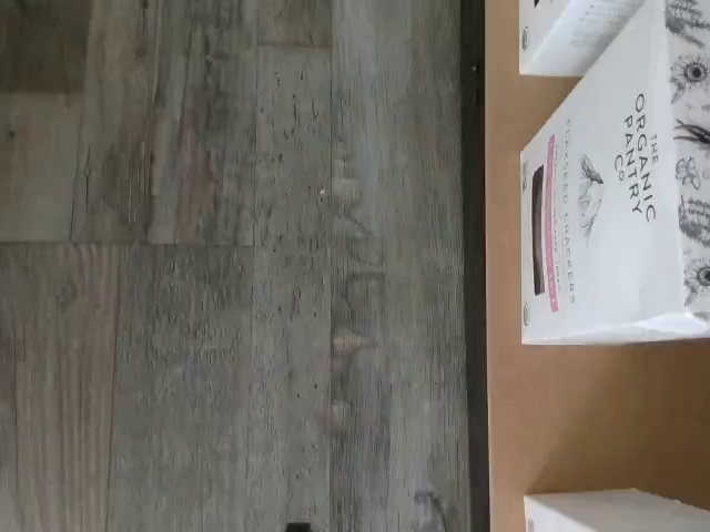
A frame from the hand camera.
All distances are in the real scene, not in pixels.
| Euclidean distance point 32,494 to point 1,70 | 0.31m |
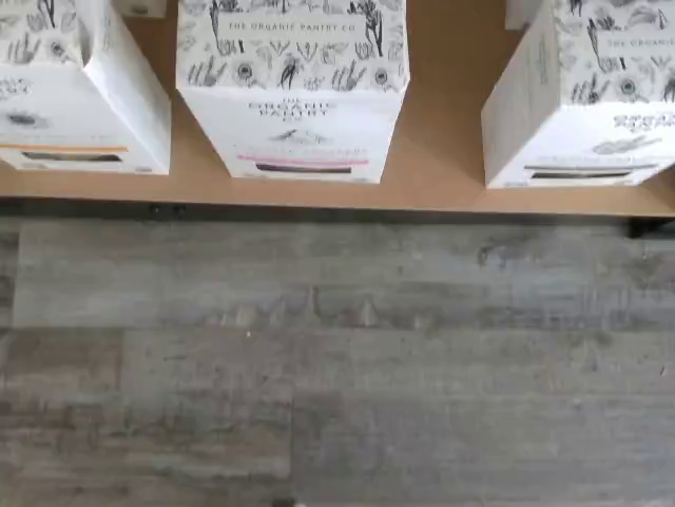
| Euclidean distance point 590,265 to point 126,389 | 0.43m |
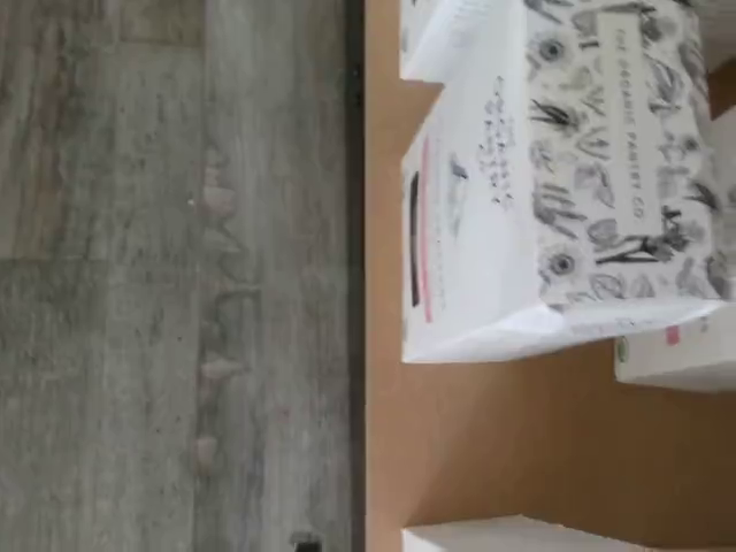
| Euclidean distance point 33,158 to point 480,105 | 0.30m |
